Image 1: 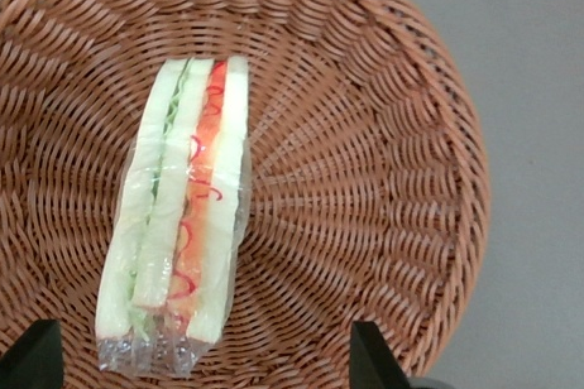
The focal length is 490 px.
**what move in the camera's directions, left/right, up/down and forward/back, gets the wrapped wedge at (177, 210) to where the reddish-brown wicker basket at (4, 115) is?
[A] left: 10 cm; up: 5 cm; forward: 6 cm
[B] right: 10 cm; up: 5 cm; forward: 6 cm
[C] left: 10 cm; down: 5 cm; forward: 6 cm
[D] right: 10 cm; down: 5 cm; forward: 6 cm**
[A]

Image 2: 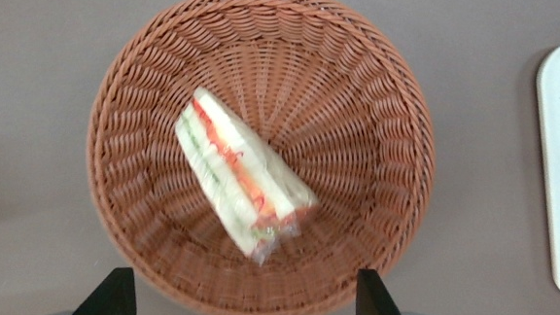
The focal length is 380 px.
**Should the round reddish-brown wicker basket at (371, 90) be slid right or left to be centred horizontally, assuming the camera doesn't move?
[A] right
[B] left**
[B]

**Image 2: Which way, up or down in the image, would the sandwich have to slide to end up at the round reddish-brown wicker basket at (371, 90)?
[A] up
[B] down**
[A]

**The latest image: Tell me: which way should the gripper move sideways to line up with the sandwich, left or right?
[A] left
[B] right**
[A]

